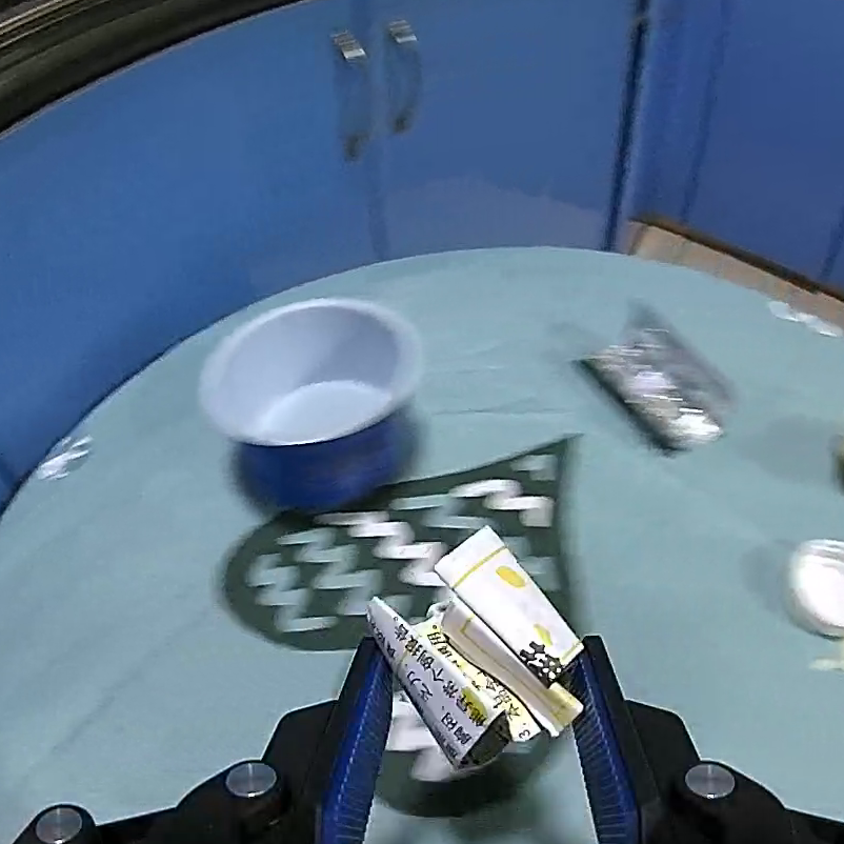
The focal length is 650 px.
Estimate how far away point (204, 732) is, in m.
0.205
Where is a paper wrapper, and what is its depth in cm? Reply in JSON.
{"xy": [480, 568], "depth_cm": 11.6}
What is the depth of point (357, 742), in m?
0.086
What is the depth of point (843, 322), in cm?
132.5
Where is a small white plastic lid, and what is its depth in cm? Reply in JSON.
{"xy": [837, 587], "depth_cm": 23.1}
